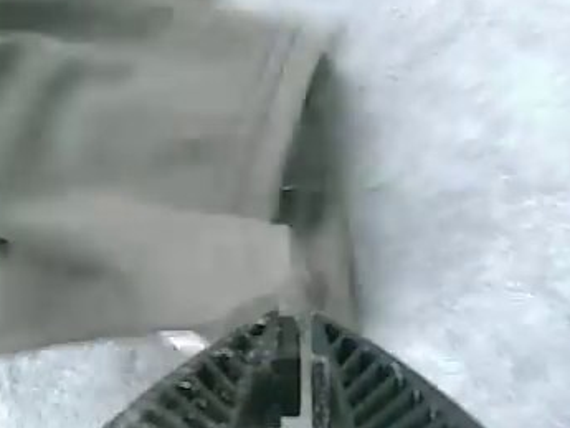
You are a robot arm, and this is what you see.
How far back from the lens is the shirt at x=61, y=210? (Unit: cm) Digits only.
19.3

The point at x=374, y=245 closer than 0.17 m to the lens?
No

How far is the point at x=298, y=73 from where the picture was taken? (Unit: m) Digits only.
0.206

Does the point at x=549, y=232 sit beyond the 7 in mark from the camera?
Yes

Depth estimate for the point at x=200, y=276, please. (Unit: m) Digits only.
0.187

